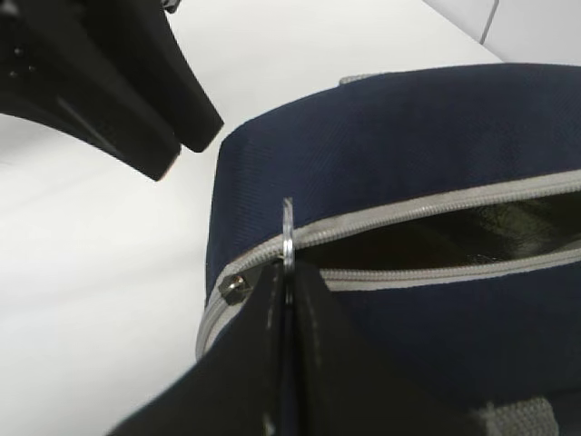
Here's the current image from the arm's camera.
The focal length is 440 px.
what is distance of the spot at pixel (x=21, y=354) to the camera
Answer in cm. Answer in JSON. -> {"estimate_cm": 34.6}
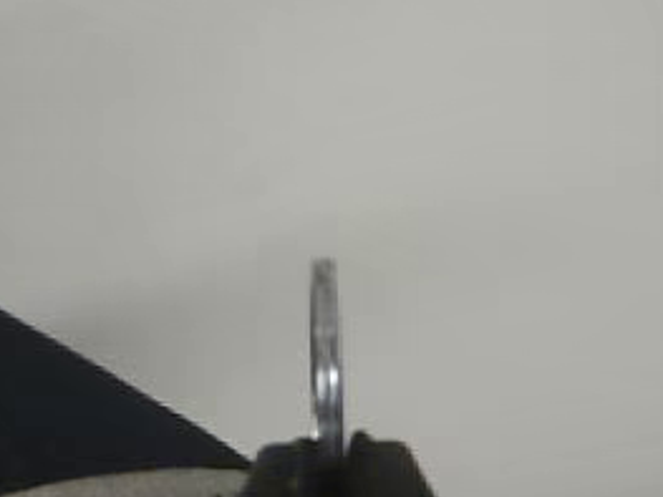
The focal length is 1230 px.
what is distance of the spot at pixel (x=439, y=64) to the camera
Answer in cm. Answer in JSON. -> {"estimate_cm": 46.3}
